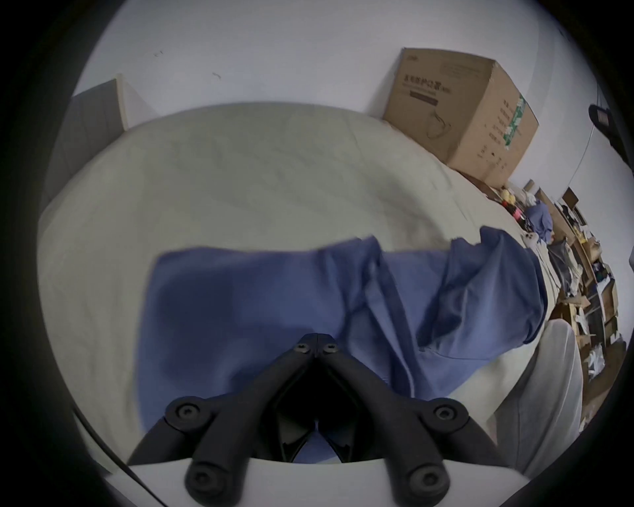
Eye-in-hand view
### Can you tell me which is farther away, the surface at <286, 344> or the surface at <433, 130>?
surface at <433, 130>

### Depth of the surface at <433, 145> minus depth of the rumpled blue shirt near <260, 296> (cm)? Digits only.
44.3

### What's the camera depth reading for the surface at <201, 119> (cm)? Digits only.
45.3

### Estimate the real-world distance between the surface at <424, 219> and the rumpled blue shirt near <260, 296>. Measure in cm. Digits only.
26.1

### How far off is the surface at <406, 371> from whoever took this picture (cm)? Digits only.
11.4

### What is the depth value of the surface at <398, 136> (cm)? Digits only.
61.3

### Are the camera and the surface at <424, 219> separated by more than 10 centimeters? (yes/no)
yes

